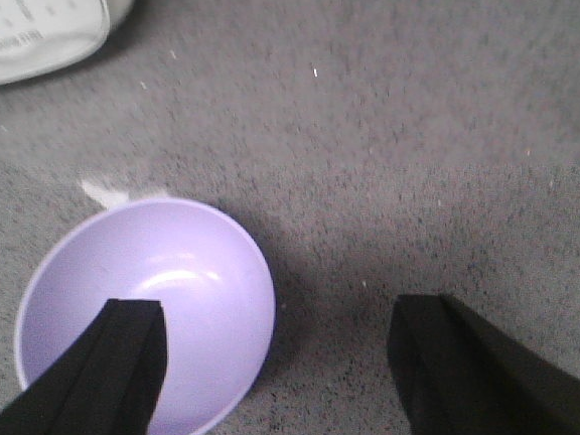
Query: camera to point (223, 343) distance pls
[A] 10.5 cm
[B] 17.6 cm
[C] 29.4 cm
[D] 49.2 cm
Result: C
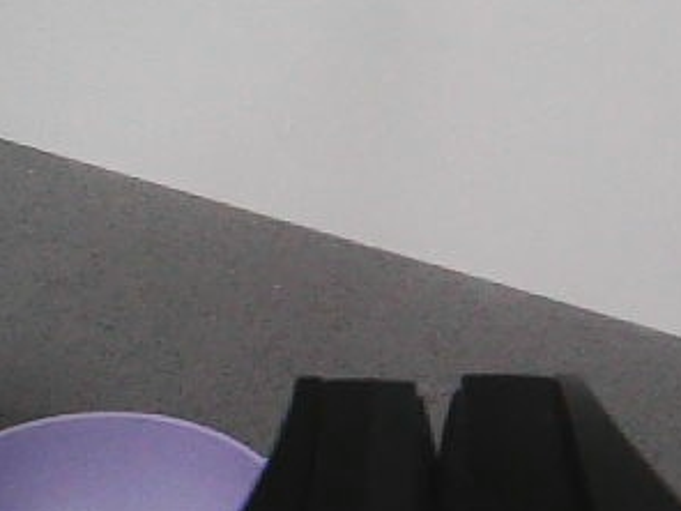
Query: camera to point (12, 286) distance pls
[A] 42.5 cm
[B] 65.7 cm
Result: B
